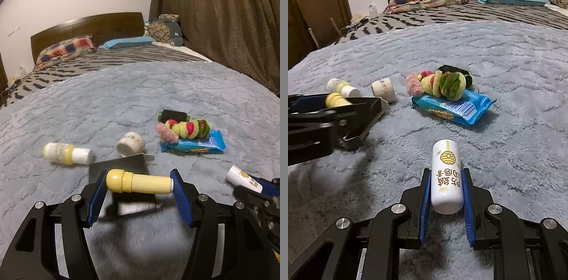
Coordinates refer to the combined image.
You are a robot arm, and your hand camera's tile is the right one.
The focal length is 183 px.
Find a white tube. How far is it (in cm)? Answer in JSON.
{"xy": [447, 177], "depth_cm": 10.5}
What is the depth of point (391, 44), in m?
0.461
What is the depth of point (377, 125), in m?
0.201
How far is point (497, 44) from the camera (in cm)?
34.5
